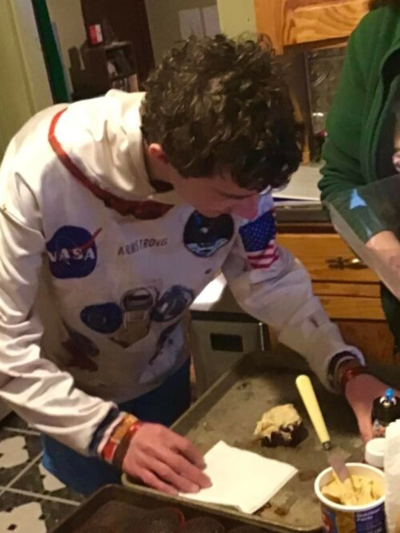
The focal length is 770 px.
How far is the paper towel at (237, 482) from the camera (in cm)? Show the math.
Edges: (178, 495), (297, 469)
Real size ≈ 16.1 cm
Size in pixels = √((297 - 178)² + (495 - 469)²) = 122 px
Distance = focal length · real size / size in pixels = 770 · 16.1 / 122 = 101.6 cm
